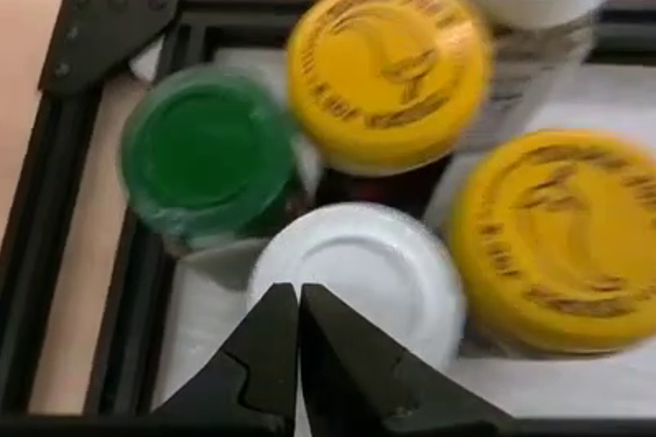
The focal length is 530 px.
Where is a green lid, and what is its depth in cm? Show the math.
Position in the image: (206, 145)
Edges: (122, 151), (291, 151)
Size in the image = 291 - 122 = 169 px
Physical size ≈ 4.6 cm
Distance = focal length · physical size / size in the image = 530 · 4.6 / 169 = 14.4 cm
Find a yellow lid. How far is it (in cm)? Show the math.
Position in the image: (579, 240)
Edges: (577, 130), (577, 352)
Size in the image = 352 - 130 = 222 px
Physical size ≈ 4.9 cm
Distance = focal length · physical size / size in the image = 530 · 4.9 / 222 = 11.7 cm
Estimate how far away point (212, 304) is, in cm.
23.6
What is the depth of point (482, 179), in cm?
12.1
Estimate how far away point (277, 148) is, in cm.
13.5
